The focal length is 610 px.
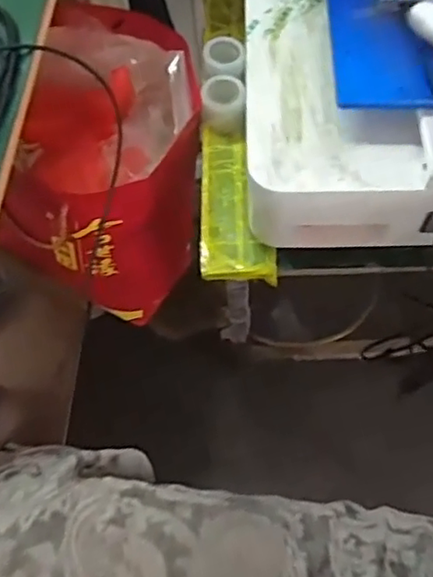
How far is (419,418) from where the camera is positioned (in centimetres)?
103.0

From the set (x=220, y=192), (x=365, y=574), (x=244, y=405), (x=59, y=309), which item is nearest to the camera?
(x=365, y=574)

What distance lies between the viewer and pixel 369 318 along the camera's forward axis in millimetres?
1070

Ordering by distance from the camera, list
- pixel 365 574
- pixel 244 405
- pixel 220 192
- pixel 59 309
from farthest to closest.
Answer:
pixel 244 405 > pixel 59 309 > pixel 220 192 > pixel 365 574

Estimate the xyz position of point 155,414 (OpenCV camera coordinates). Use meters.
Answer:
(-0.090, 0.190, 1.039)

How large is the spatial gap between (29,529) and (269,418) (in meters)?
0.70

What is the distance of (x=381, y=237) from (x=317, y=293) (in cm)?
49.7

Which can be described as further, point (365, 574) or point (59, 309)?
point (59, 309)

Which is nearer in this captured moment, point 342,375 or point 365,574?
point 365,574

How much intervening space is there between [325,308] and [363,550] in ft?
2.20

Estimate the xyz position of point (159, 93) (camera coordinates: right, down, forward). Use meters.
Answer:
(-0.073, -0.259, 0.778)

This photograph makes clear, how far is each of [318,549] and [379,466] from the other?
2.111 ft

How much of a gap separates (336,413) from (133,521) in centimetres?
69.7

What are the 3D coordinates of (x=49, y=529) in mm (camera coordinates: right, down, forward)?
(-95, 137, 404)

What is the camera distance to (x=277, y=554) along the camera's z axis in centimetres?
42.7

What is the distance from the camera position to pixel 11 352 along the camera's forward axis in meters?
0.94

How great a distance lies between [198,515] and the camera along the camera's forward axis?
1.425 ft

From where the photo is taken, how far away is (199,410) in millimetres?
1061

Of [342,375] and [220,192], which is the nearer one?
[220,192]

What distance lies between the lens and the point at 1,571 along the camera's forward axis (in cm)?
39.4

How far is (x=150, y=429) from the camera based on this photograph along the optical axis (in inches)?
40.71

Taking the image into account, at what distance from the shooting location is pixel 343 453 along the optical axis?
1.06 m

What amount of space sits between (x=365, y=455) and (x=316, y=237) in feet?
1.83
